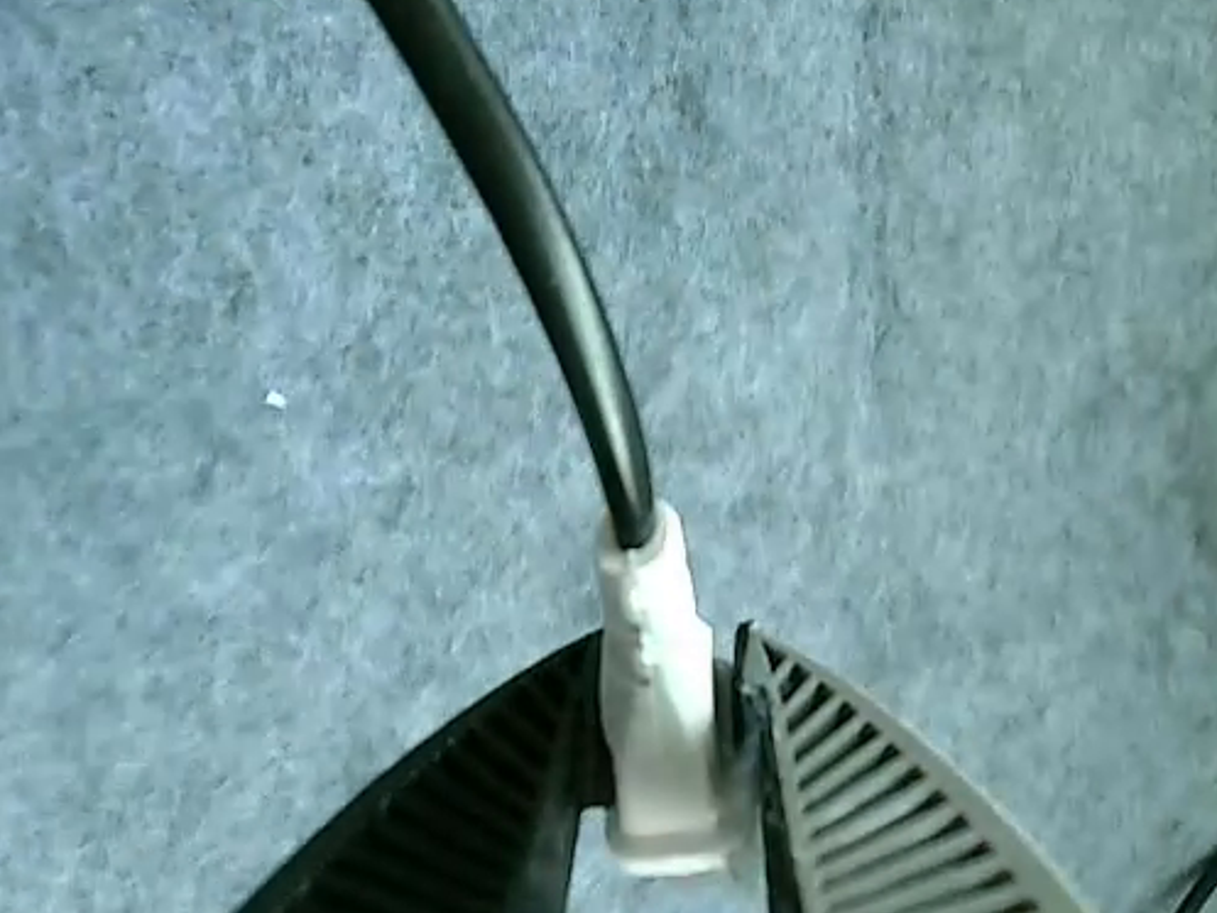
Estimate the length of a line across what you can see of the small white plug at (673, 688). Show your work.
Actual size ≈ 1.2 cm
Endpoints: (601, 697), (713, 684)
Size in pixels = √((713 - 601)² + (697 - 684)²) = 113 px
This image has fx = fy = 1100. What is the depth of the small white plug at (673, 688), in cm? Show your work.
Depth = focal length · actual size / size in pixels = 1100 · 1.2 / 113 = 11.7 cm
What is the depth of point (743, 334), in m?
0.20
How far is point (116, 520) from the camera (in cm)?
16.6
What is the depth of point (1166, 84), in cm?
22.3
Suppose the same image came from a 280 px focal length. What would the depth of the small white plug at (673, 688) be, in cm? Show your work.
Depth = focal length · actual size / size in pixels = 280 · 1.2 / 113 = 3.0 cm
